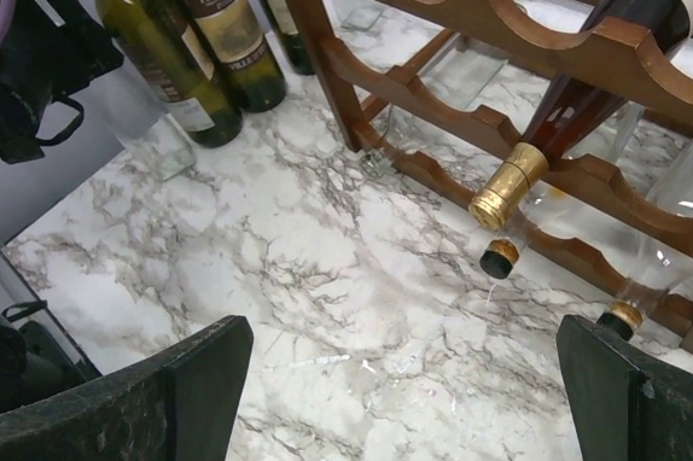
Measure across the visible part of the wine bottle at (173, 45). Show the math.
True span ≈ 7.0 cm
Edge pixels: (139, 69), (193, 32)
Span in pixels = √((193 − 139)² + (69 − 32)²) = 65 px
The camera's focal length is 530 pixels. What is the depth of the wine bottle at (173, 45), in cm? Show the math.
Distance = focal length × true span ÷ span in pixels = 530 × 7.0 ÷ 65 = 57.1 cm
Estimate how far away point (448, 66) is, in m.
0.673
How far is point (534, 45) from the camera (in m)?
0.312
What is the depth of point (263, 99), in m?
0.675
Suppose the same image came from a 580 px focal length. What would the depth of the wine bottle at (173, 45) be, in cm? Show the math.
Distance = focal length × true span ÷ span in pixels = 580 × 7.0 ÷ 65 = 62.5 cm
